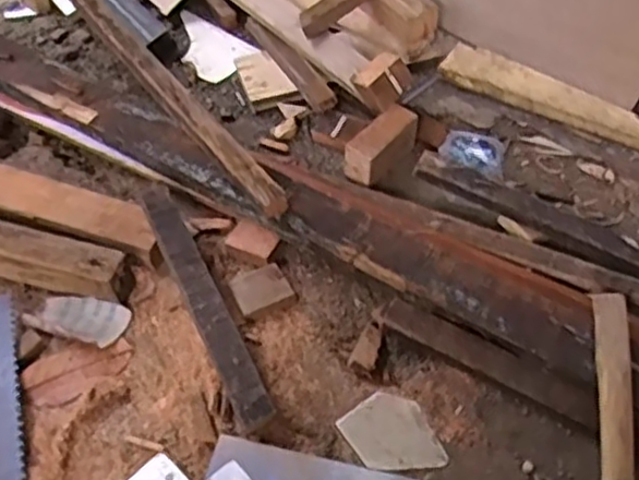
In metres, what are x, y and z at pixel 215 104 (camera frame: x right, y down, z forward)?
(-0.143, -0.186, 1.013)

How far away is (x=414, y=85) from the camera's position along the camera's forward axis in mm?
1008

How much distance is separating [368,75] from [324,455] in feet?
1.490

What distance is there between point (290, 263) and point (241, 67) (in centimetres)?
32.9

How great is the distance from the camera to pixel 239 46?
42.43 inches

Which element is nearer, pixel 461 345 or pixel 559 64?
pixel 461 345

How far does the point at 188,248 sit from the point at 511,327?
349 millimetres

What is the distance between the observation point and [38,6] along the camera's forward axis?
1144 millimetres

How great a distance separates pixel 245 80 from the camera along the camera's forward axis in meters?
1.011

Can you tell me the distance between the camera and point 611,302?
696mm

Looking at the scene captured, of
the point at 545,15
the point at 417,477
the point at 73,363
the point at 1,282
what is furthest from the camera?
the point at 545,15

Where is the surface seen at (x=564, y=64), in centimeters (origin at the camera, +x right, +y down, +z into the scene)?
(33.7, -24.1, 100.0)

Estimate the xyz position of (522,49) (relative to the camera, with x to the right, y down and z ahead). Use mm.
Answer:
(287, -268, 1027)

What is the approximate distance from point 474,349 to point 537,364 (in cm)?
6.3

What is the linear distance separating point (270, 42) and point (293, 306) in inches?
15.92

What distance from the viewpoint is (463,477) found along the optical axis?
2.309 ft

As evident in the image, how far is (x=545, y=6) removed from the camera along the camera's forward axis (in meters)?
0.971

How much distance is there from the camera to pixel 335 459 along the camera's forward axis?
0.719m

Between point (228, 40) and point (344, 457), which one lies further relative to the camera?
point (228, 40)

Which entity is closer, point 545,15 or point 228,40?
point 545,15

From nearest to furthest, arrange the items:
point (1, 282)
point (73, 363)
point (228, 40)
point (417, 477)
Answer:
1. point (417, 477)
2. point (73, 363)
3. point (1, 282)
4. point (228, 40)

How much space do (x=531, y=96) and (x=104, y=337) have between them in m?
0.615

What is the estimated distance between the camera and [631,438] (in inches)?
25.98
